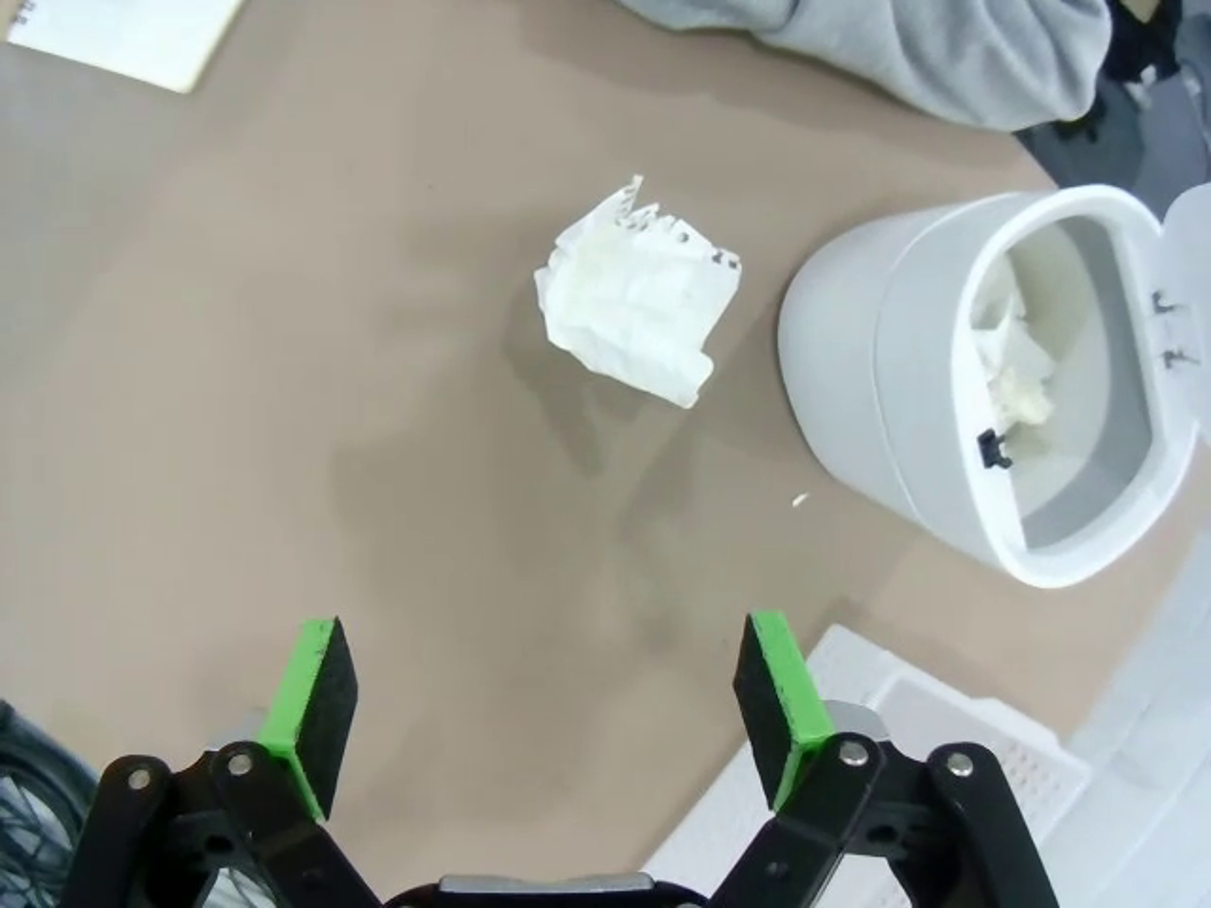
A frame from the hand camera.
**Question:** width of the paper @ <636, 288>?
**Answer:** Probably around 7.3 cm.

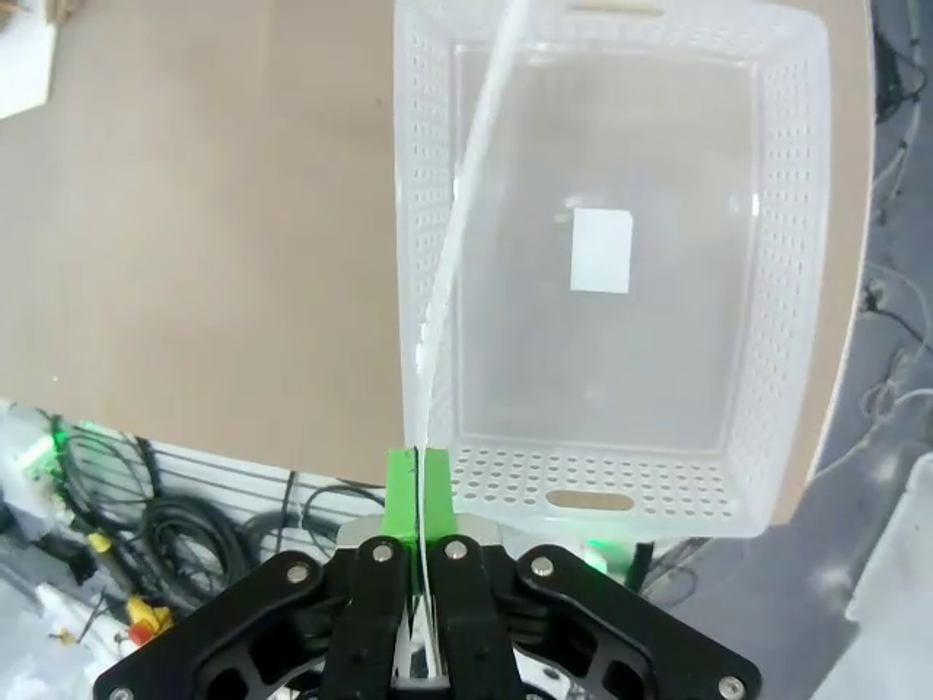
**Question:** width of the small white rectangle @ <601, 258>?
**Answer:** Probably around 3.6 cm.

